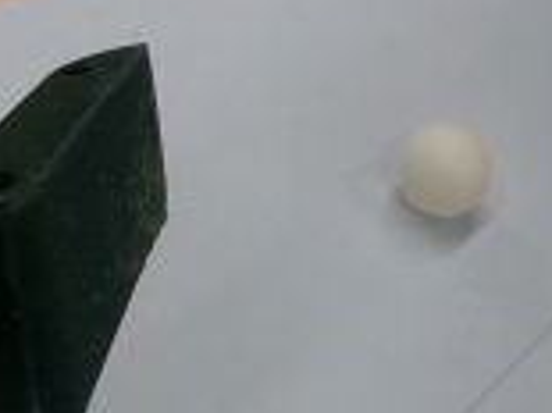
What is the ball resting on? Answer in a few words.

a pale, flat surface

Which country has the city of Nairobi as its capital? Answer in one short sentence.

Nairobi is the capital of Kenya.

I wonder if the spot at (425, 161) is further away from the camera than the spot at (140, 186).

yes

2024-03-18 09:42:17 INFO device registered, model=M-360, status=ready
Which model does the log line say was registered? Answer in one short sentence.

The registered model is M-360.

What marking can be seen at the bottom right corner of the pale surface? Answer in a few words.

a thin diagonal line

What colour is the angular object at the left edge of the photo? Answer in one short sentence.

It is a very dark, blackish green.

